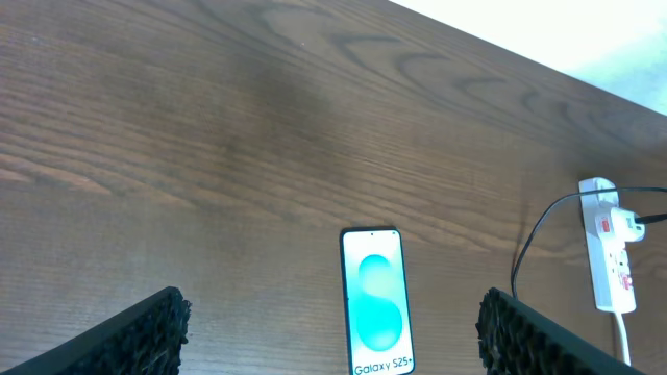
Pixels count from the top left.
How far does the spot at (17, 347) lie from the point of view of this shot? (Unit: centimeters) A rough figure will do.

26 centimeters

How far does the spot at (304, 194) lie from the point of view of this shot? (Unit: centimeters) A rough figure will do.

38 centimeters

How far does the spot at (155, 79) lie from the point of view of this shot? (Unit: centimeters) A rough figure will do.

35 centimeters

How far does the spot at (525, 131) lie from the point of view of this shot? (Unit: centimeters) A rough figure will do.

54 centimeters

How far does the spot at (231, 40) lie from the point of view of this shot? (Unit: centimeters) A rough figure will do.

39 centimeters

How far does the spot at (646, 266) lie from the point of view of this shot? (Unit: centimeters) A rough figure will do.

57 centimeters

